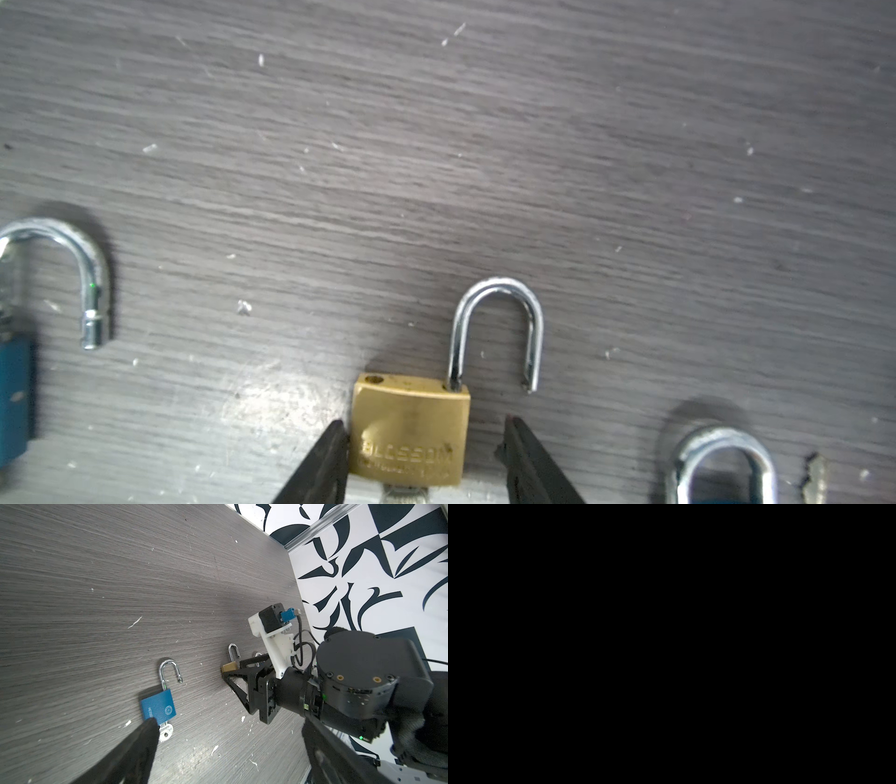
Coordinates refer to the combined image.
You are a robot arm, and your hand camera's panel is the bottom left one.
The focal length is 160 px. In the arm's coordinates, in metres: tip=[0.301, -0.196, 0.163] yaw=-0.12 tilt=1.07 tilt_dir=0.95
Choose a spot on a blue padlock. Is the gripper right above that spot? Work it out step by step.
Blue padlock: pixel (159, 706)
Where the gripper would land: (148, 720)
Gap right in the picture ≈ 0.005 m
Gap up in the picture ≈ 0.014 m
Picture right, in the arm's axes = (cos(yaw), sin(yaw)) = (cos(-0.12), sin(-0.12)) = (0.993, -0.120)
Picture up, in the arm's axes = (-sin(yaw), cos(yaw)) = (0.120, 0.993)
Move = gap right × picture right + gap up × picture up = 0.005 × (0.993, -0.120) + 0.014 × (0.120, 0.993) = (0.007, 0.013) m
New position = tip + move = (0.301, -0.196) + (0.007, 0.013) = (0.308, -0.183) m
Length of the move = √(0.007² + 0.013²) = 0.015 m
Lined up (within 0.02 m)? 0.015 < 0.02, so yes
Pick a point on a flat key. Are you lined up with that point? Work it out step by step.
Flat key: pixel (166, 731)
Where the gripper would land: (148, 720)
Gap right in the picture ≈ 0.023 m
Gap up in the picture ≈ -0.013 m
Picture right, in the arm's axes = (cos(yaw), sin(yaw)) = (cos(-0.12), sin(-0.12)) = (0.993, -0.120)
Picture up, in the arm's axes = (-sin(yaw), cos(yaw)) = (0.120, 0.993)
Move = gap right × picture right + gap up × picture up = 0.023 × (0.993, -0.120) + (-0.013) × (0.120, 0.993) = (0.021, -0.016) m
New position = tip + move = (0.301, -0.196) + (0.021, -0.016) = (0.322, -0.212) m
Length of the move = √(0.021² + (-0.016)²) = 0.026 m
Lined up (within 0.02 m)? 0.026 ≥ 0.02, so no
